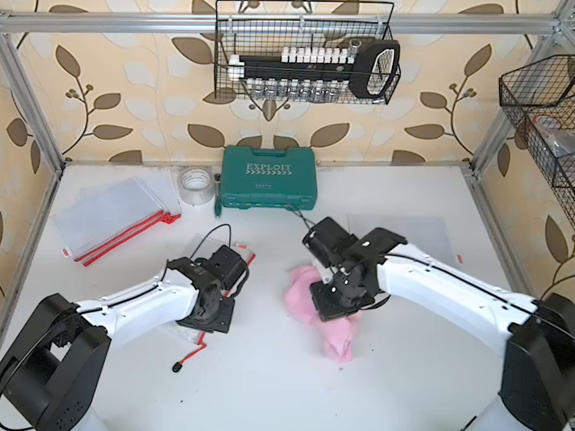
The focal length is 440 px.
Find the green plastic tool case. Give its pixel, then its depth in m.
(252, 178), 1.135 m
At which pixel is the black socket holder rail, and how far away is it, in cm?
(292, 73), 85.7 cm
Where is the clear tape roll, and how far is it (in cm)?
(196, 186), 117.8 cm
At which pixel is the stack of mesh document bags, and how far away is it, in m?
(90, 229), 1.087 m
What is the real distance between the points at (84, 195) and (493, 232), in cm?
104.9
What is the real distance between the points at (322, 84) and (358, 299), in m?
0.425
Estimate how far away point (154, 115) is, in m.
1.137
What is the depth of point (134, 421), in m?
0.908
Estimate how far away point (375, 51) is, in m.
0.818
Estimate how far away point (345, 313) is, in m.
0.763
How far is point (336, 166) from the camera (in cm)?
123.1
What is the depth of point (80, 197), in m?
1.156
